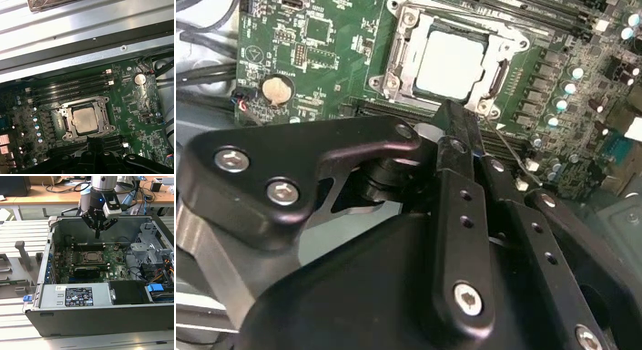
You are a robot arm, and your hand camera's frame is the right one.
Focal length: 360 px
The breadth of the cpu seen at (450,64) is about 0.044 meters.
